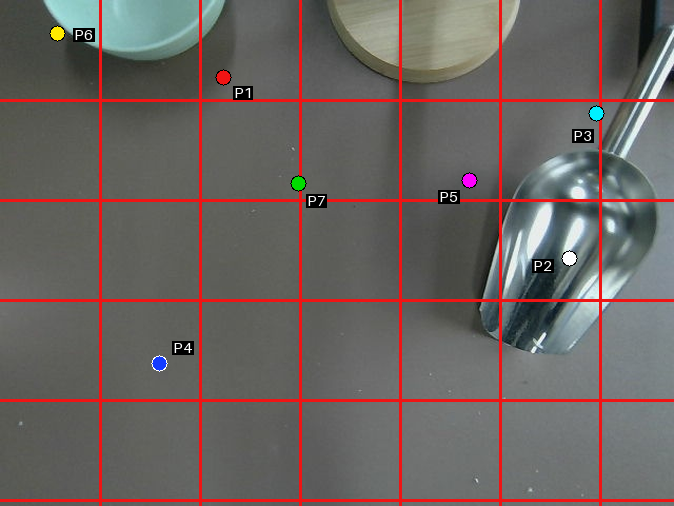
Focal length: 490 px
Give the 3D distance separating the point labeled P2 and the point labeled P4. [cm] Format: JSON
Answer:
{"estimate_cm": 30.9}
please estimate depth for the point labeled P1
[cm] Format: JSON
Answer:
{"estimate_cm": 38.3}
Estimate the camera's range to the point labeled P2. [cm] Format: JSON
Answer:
{"estimate_cm": 34.1}
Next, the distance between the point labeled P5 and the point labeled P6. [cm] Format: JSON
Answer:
{"estimate_cm": 34.8}
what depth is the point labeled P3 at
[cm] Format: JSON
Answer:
{"estimate_cm": 37.3}
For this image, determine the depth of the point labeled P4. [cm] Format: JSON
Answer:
{"estimate_cm": 37.0}
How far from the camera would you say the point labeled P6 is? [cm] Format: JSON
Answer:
{"estimate_cm": 38.9}
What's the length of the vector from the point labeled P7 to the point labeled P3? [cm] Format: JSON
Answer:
{"estimate_cm": 23.5}
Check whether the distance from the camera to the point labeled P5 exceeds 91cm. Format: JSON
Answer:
{"estimate": false}
